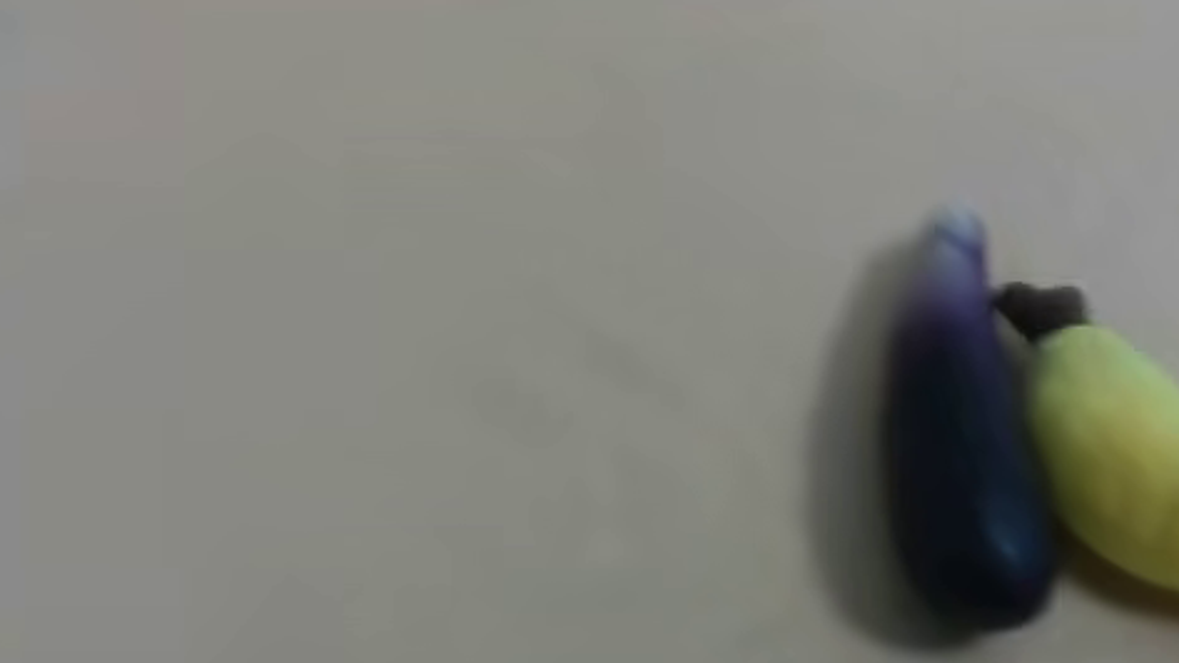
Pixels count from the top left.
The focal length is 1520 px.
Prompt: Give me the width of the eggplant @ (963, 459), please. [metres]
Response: 0.041 m.

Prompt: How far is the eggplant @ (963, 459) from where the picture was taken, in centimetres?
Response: 40.4 cm.

